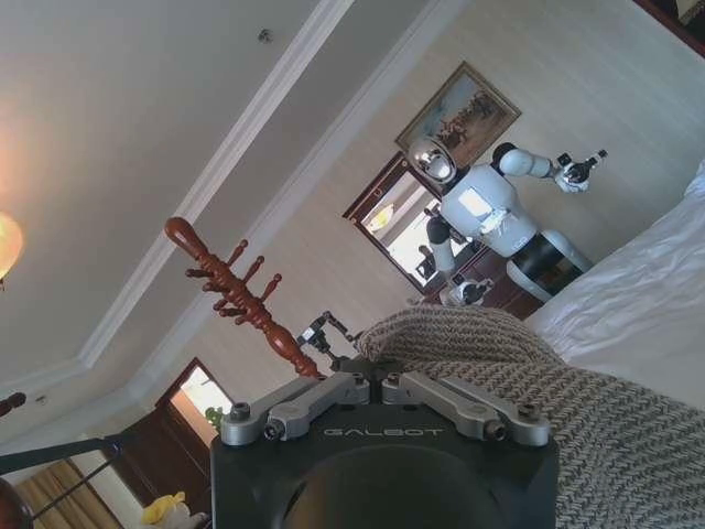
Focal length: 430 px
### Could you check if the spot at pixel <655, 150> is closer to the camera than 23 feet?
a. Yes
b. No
a. Yes

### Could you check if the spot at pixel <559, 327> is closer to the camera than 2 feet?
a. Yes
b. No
b. No

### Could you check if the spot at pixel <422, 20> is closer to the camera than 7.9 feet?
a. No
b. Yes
a. No

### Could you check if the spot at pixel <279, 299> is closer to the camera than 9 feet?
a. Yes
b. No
b. No

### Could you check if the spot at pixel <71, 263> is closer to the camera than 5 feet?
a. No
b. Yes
a. No

